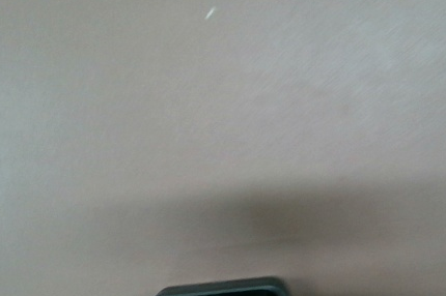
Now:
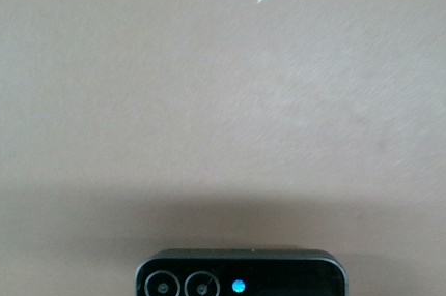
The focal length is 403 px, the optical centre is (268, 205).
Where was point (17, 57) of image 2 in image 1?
[34, 118]
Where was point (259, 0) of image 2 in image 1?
[209, 15]
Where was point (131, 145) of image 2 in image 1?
[138, 164]
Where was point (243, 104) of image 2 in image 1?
[218, 106]
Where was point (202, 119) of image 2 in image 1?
[189, 128]
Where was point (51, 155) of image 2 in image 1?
[79, 189]
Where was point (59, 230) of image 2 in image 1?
[100, 248]
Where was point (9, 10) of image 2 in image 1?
[20, 83]
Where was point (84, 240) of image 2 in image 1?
[121, 251]
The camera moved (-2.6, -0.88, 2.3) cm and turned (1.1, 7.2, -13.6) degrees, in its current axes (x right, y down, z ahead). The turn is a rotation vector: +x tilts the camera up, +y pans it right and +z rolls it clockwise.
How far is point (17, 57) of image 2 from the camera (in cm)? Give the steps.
Match in image 1: (34, 118)
Lens distortion: small
Corrected for the turn = (34, 118) rotated by (-1.1, -7.2, 13.6) degrees = (-8, 56)
Parallax in x = -8 - 17 = -25 px
Pixels from centre = -8 - 268 = -276 px
Depth = (focal length × move right - pixels from centre × move ahead) / parallax = (403 × (-2.6) - (-276) × 2.3) / (-25) = (-1047.8 - (-634.8)) / (-25) = -413 / (-25) = 16.5 cm
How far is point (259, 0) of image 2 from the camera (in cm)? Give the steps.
Match in image 1: (209, 15)
Lens distortion: small
Corrected for the turn = (209, 15) rotated by (-1.1, -7.2, 13.6) degrees = (204, 6)
Parallax in x = 204 - 259 = -55 px
Pixels from centre = 204 - 268 = -64 px
Depth = (focal length × move right - pixels from centre × move ahead) / parallax = (403 × (-2.6) - (-64) × 2.3) / (-55) = (-1047.8 - (-147.2)) / (-55) = -900.6 / (-55) = 16.4 cm
